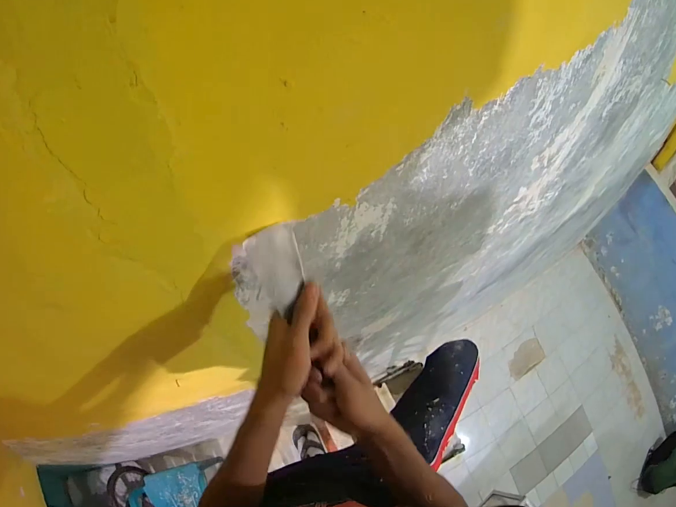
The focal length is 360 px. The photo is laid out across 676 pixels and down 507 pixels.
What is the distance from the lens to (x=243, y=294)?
41.2cm

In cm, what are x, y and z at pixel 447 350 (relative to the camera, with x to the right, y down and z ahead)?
(25.6, 21.9, 77.1)

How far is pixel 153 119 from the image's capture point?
0.547 ft

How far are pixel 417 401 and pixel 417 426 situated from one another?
68mm

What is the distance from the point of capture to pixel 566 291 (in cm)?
273.0

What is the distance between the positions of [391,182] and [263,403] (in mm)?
255

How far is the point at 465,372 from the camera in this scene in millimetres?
714

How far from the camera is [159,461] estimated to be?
218.4 cm

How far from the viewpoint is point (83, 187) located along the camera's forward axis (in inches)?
6.95

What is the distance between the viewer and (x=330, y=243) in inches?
15.79

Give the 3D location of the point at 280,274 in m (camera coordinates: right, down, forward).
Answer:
(-0.052, 0.019, 0.322)

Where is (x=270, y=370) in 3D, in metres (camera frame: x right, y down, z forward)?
(-0.062, 0.114, 0.329)

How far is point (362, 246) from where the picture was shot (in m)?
0.453

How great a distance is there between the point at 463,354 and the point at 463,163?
494 millimetres

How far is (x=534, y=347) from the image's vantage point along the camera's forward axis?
8.500 ft
